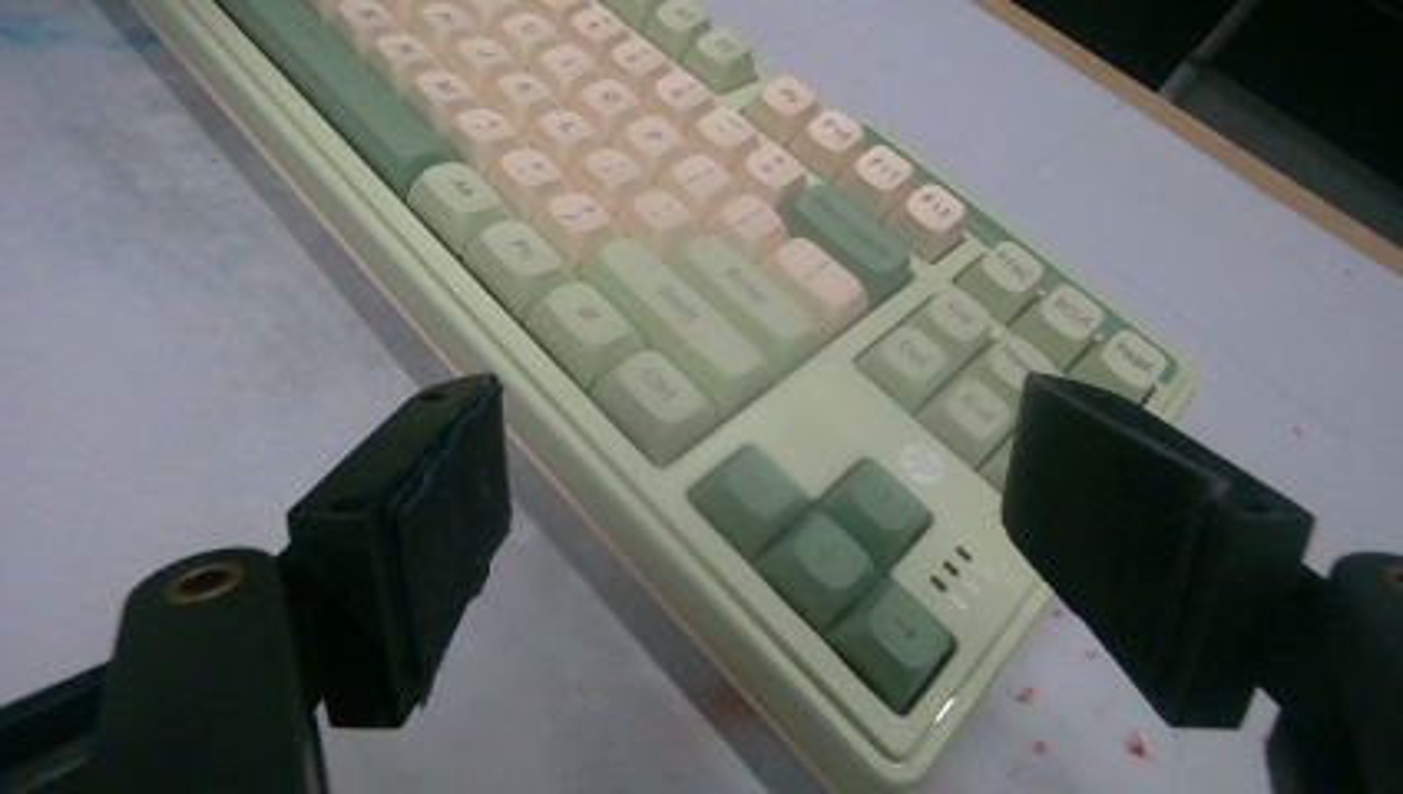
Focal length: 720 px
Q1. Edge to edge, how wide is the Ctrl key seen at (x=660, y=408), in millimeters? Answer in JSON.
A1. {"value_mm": 22}

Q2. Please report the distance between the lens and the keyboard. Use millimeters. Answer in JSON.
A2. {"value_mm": 168}

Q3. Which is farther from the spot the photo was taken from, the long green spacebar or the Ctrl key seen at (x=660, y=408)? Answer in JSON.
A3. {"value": "long green spacebar"}

